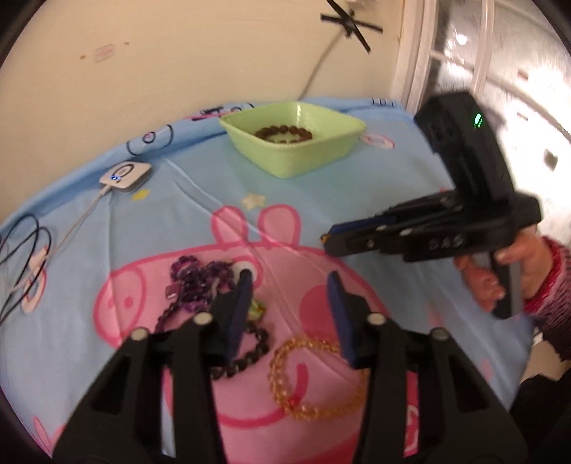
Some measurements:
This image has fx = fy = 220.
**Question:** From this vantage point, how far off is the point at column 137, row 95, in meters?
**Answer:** Roughly 0.246 meters

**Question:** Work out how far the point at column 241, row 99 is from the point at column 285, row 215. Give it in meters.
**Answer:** Roughly 0.286 meters

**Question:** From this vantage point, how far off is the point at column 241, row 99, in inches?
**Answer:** Roughly 14.3 inches

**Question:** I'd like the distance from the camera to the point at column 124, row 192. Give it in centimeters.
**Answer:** Roughly 23.8 centimeters

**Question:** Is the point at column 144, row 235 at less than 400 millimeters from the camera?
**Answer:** Yes

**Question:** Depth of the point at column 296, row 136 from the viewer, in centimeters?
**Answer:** Roughly 35.3 centimeters

